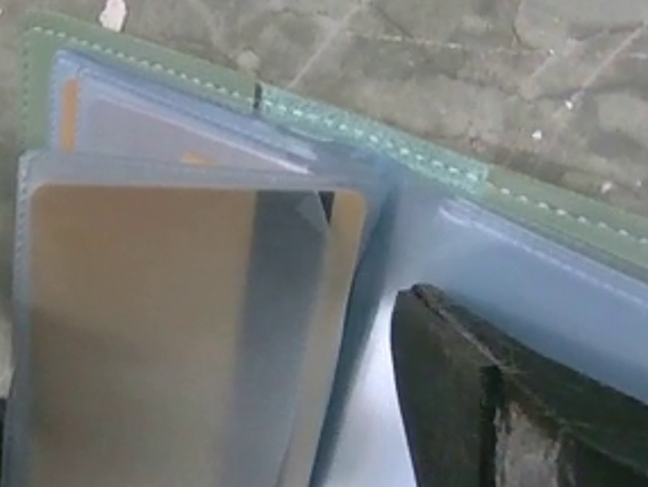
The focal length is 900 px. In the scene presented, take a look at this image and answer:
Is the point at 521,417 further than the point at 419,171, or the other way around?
the point at 419,171

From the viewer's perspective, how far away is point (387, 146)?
0.155 m

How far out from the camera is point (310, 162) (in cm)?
15.6

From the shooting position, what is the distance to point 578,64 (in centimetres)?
13.7

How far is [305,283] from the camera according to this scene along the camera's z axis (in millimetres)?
156

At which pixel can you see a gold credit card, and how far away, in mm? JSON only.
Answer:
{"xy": [155, 356], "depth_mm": 156}

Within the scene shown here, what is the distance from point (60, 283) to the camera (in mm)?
145

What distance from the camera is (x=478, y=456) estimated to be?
4.02 inches

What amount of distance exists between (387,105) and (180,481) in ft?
0.265

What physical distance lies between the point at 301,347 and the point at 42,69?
0.084 metres

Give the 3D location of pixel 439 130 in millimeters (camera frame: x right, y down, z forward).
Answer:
(19, -19, 151)

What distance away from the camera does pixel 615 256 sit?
0.144 m

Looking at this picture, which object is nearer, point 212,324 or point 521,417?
point 521,417

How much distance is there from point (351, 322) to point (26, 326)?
2.34 inches

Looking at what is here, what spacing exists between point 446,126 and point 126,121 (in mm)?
64

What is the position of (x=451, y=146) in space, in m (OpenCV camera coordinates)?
(0.021, -0.016, 0.151)

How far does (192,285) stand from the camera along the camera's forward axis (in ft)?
0.496

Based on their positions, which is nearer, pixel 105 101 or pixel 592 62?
pixel 592 62
